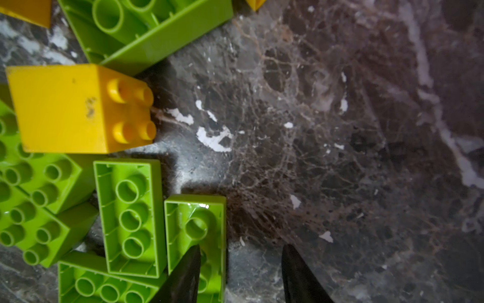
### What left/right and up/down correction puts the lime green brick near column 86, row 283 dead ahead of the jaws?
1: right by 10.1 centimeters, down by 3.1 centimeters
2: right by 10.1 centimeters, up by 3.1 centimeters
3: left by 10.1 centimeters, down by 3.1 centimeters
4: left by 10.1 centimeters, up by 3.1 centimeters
3

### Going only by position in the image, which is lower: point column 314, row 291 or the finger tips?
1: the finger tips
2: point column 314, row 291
2

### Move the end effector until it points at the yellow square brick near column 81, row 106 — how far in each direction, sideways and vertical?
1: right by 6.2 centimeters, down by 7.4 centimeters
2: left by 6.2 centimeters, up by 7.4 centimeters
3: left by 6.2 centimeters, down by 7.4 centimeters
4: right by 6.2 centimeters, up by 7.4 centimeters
2

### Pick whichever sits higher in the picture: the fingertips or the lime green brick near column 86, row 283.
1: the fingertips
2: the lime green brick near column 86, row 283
1

